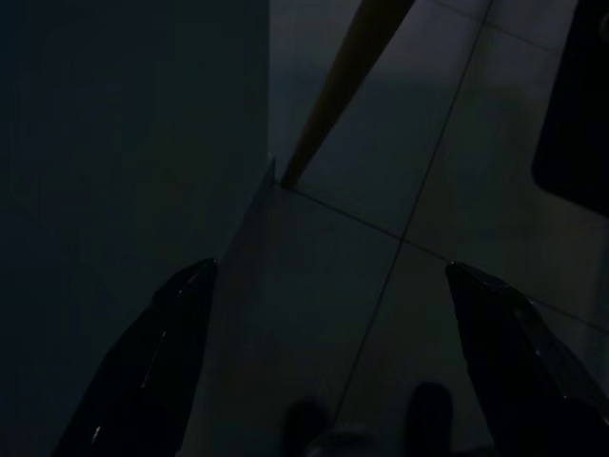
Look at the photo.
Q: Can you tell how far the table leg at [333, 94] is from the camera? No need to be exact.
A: ~19 inches
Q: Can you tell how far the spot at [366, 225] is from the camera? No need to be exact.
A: ~29 inches
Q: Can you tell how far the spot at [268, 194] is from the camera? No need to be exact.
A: ~29 inches
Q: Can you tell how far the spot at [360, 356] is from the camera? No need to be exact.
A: ~27 inches
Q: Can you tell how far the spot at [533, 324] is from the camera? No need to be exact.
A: ~3 inches
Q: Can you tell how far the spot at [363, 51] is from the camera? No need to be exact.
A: ~17 inches
